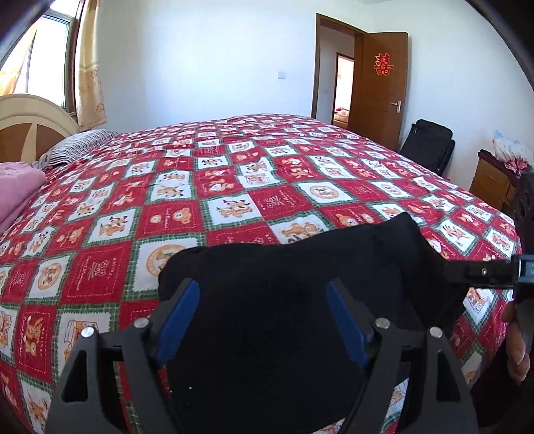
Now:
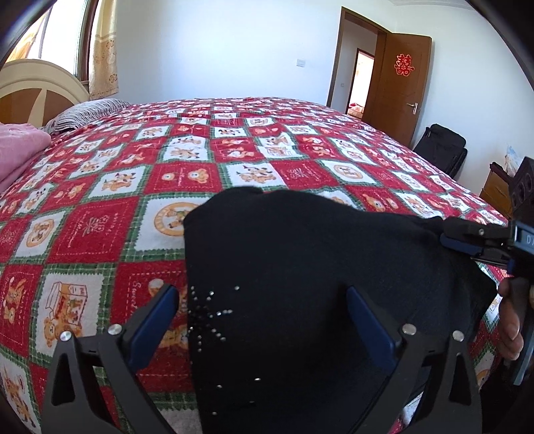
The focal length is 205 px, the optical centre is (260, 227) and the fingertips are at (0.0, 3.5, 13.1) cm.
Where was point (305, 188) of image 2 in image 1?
[280, 216]
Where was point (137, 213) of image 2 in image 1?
[131, 257]
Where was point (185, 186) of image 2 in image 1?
[170, 228]
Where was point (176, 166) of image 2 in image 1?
[162, 207]
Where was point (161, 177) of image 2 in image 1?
[149, 220]
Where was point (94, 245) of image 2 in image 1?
[99, 287]
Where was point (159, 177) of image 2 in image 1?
[148, 219]
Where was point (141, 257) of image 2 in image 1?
[138, 296]
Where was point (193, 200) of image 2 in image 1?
[178, 241]
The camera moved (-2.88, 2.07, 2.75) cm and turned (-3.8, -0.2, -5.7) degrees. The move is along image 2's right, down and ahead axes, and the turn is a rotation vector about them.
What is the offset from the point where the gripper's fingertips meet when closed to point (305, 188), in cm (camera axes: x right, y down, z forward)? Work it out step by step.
Match in image 1: (280, 216)
Lens distortion: too large to triangulate
Estimated depth ≈ 26.9 cm
Right of the camera ≈ 6.1 cm
Down from the camera ≈ -5.3 cm
From the fingertips = (right, down, depth) - fingertips = (6.1, -5.3, 26.9) - (0.0, 3.5, 13.1) = (6.1, -8.8, 13.8) cm
Between the fingers? no
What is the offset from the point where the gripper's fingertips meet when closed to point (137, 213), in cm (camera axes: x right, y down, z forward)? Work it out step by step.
Match in image 1: (131, 257)
Lens distortion: too large to triangulate
Estimated depth ≈ 18.0 cm
Right of the camera ≈ -12.5 cm
Down from the camera ≈ -1.5 cm
From the fingertips = (right, down, depth) - fingertips = (-12.5, -1.5, 18.0) - (0.0, 3.5, 13.1) = (-12.5, -5.0, 4.9) cm
Between the fingers? no
